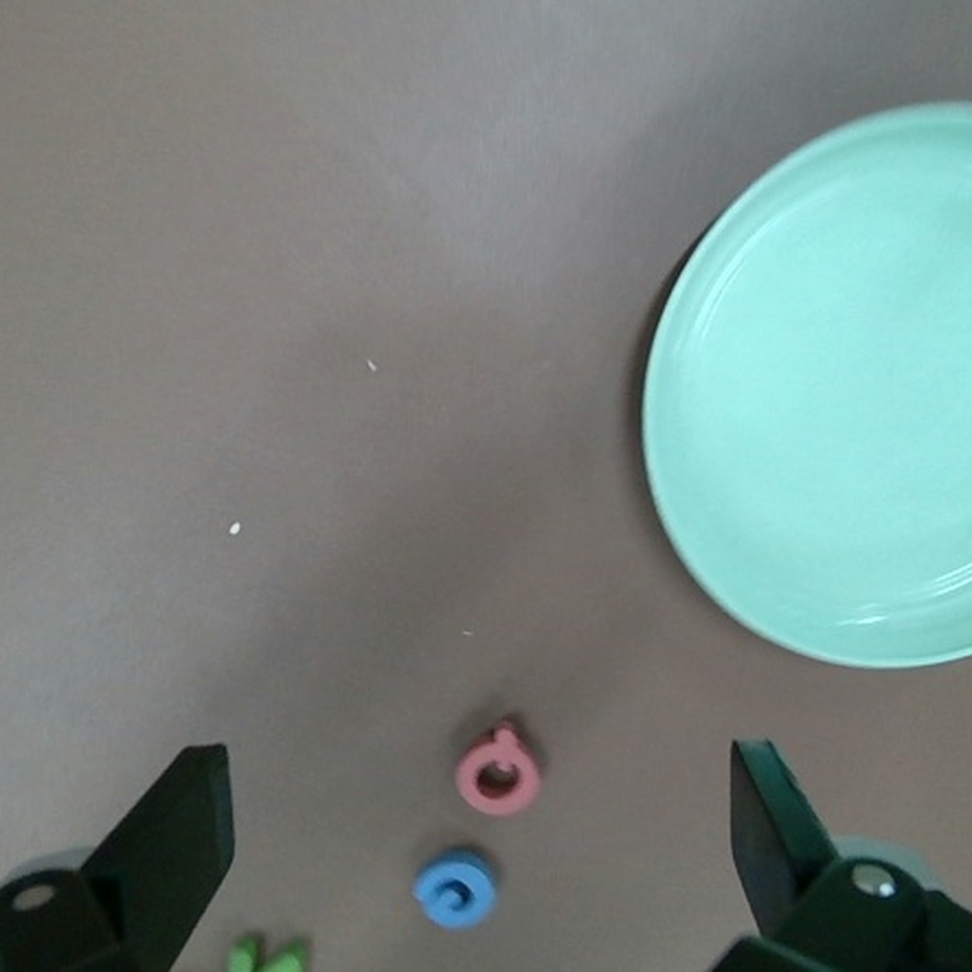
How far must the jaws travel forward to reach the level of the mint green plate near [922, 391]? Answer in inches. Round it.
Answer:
approximately 6 in
